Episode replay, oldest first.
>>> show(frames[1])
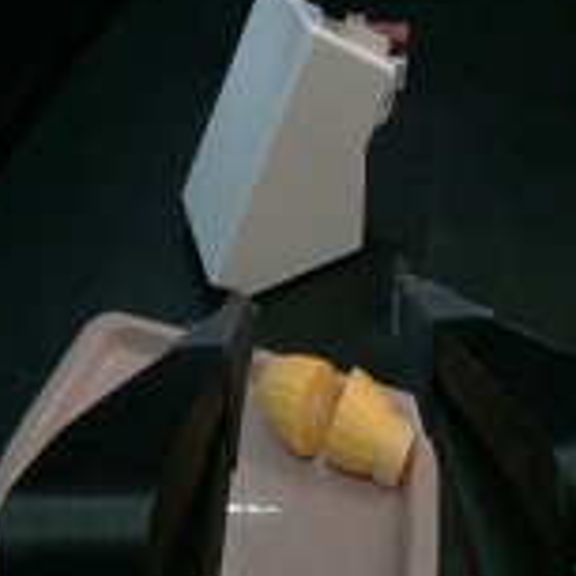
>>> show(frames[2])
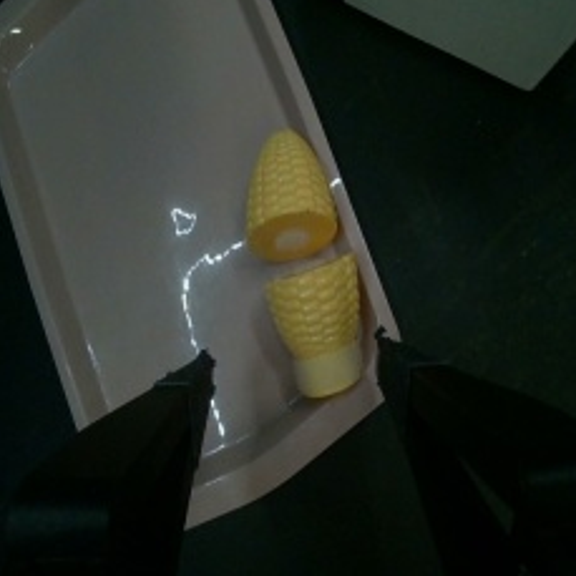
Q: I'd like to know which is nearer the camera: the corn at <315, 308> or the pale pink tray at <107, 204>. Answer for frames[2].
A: The corn
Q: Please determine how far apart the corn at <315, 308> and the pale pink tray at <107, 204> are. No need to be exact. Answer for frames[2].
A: 119 mm
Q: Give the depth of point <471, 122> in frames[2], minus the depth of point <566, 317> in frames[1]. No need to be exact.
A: -181 mm
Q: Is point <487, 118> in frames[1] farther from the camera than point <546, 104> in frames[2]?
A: Yes
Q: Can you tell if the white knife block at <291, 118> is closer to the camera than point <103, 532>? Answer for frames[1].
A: No
